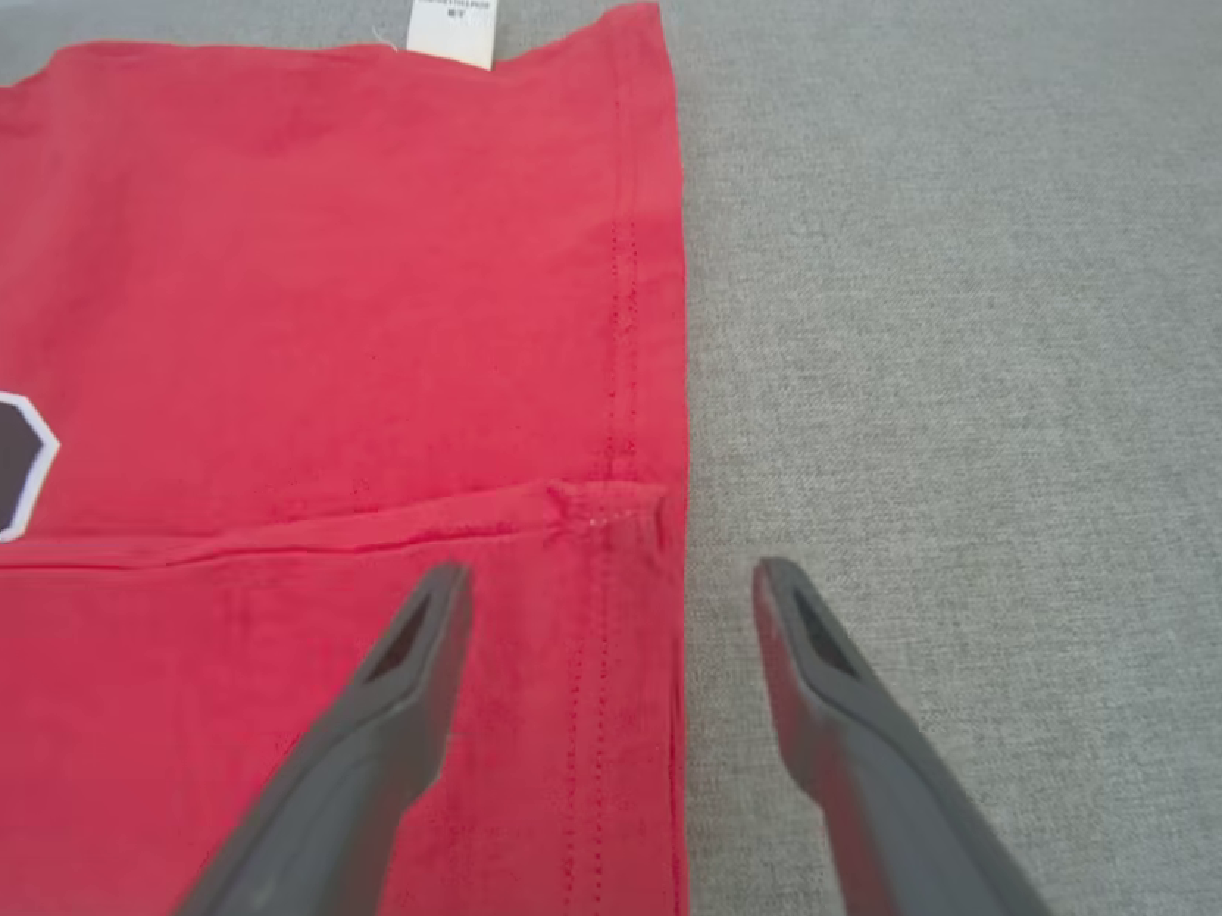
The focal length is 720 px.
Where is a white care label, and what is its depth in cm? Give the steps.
Pixel: (450, 21)
Edges: (411, 18), (494, 24)
Apparent size = √((494 − 411)² + (24 − 18)²) = 83 px
True size ≈ 2.8 cm
Distance from the camera = focal length × true size / apparent size = 720 × 2.8 / 83 = 24.3 cm
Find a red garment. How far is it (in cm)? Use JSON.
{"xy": [208, 344], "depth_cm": 18.4}
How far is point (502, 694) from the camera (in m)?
0.146
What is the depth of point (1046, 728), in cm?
14.5
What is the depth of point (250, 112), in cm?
21.5
